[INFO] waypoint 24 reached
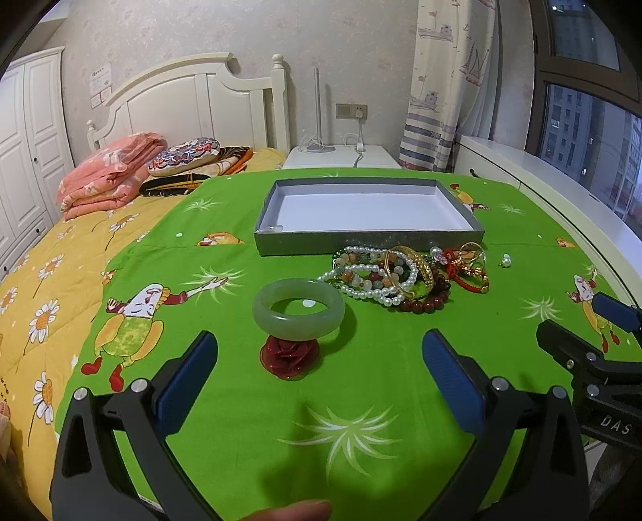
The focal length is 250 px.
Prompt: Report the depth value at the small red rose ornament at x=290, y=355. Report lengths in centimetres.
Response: 17.5cm

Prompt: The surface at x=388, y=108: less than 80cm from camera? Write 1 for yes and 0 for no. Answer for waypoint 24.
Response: 0

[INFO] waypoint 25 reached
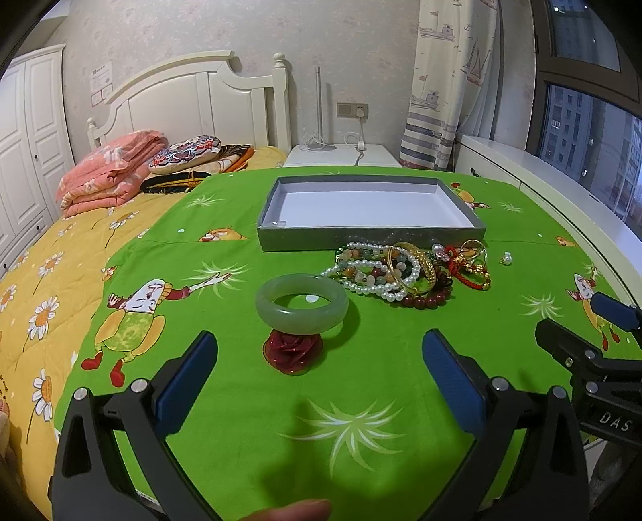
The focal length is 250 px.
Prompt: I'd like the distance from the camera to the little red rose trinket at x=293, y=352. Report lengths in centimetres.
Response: 17.8cm

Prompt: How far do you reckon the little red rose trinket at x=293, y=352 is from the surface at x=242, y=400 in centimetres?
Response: 5.7cm

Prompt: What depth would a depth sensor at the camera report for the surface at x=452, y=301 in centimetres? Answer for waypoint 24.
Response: 23.0cm

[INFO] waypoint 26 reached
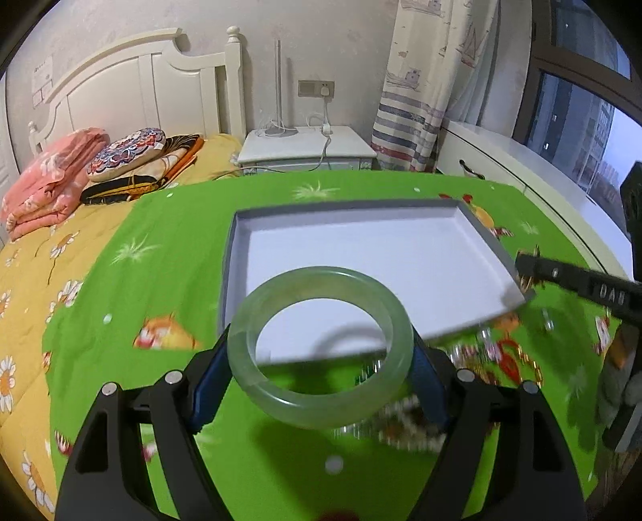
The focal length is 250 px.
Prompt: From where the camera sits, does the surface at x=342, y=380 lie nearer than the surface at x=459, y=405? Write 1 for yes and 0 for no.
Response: 0

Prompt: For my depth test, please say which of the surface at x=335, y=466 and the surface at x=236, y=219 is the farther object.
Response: The surface at x=236, y=219

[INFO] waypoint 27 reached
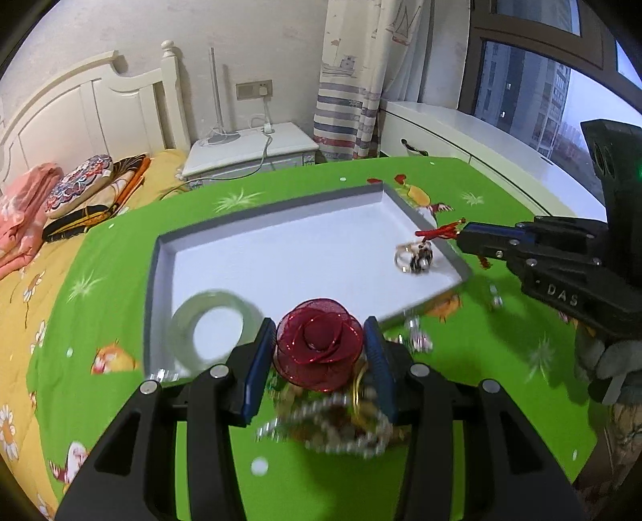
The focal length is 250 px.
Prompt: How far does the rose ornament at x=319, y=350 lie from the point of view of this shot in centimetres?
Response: 10.5cm

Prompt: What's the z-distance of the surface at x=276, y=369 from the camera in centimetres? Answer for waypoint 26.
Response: 14.9cm

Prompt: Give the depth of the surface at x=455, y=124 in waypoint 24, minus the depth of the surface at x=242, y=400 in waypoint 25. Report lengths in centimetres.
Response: 55.1cm

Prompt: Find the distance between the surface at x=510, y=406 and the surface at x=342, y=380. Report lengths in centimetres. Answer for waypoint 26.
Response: 12.7cm

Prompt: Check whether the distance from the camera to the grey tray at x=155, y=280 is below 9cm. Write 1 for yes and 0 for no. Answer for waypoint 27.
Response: 0

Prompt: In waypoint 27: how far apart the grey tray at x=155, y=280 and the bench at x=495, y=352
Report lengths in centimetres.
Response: 33.5cm

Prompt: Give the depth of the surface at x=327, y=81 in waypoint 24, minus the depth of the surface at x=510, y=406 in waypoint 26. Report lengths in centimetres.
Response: 101.4cm

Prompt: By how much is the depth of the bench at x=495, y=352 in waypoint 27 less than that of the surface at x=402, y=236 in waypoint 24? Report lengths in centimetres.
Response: 9.3cm

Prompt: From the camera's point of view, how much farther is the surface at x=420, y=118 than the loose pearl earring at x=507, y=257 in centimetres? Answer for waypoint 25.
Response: 65.2cm

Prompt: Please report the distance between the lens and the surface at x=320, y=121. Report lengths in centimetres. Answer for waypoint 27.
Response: 90.4cm

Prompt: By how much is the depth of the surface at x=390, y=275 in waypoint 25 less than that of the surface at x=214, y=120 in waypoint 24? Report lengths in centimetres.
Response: 92.4cm

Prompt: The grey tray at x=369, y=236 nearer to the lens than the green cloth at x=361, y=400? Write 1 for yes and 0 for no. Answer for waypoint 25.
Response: 0

